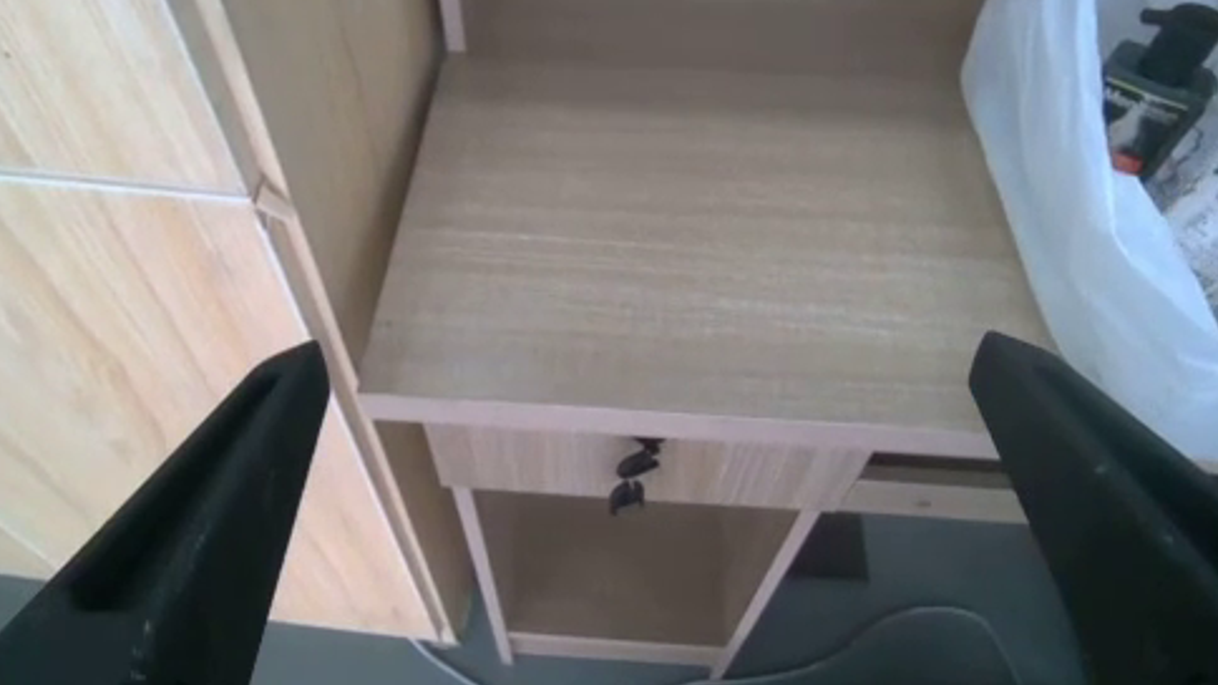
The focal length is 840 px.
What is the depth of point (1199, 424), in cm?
42.8
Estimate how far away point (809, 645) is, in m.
1.121
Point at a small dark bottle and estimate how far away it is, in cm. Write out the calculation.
Position in the image: (1158, 81)
Opposite edges: (1116, 51), (1200, 114)
Size in pixels = √((1200 − 1116)² + (114 − 51)²) = 105 px
Physical size ≈ 6.2 cm
Distance = focal length × physical size / size in pixels = 840 × 6.2 / 105 = 49.6 cm
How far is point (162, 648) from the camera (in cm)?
8.0
